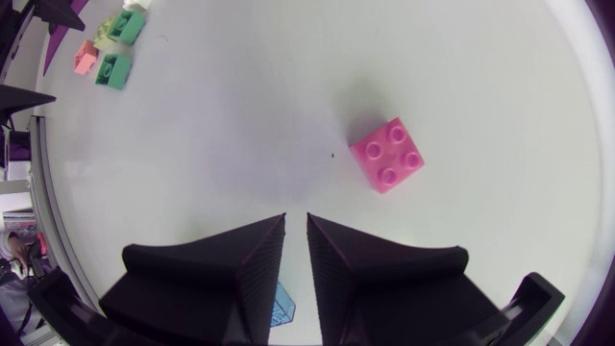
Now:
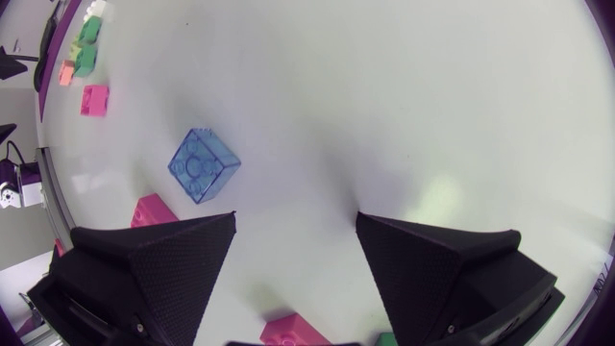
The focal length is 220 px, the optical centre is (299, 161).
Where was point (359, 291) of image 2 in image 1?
out of view
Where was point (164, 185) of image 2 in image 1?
hidden
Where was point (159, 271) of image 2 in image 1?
on the gripper
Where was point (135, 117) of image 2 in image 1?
[188, 215]
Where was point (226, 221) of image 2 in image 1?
on the gripper
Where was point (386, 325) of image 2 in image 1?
out of view
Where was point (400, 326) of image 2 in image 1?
on the gripper
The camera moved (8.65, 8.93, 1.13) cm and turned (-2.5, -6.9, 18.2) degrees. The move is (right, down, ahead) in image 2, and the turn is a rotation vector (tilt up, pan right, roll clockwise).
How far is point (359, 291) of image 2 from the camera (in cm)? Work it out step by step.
Match in image 1: out of view, so can't triangulate
Depth ≈ 11.8 cm
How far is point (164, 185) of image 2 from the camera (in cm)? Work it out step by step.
Match in image 1: hidden, so can't triangulate
Depth ≈ 13.9 cm
